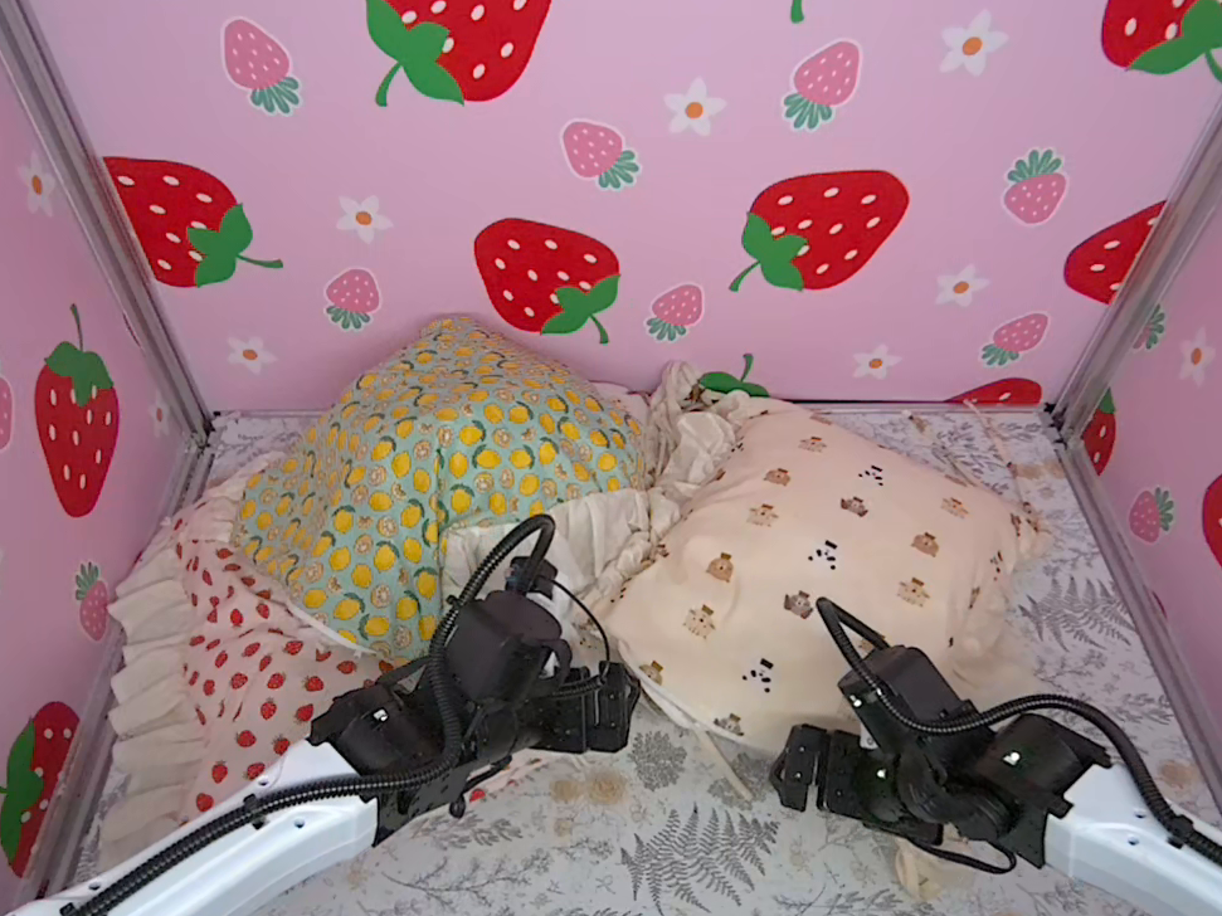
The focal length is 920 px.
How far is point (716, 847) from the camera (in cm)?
87.8
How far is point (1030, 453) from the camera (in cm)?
121.3
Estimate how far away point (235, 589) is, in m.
0.973
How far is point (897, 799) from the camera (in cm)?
68.0
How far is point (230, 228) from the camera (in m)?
1.059
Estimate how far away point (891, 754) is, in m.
0.656
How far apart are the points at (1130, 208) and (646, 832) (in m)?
0.882
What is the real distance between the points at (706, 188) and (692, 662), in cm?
52.8
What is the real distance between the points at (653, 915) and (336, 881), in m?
0.297
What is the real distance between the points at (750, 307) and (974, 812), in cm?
73.8
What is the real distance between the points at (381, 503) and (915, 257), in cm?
69.9
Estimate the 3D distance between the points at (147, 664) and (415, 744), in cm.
56.0
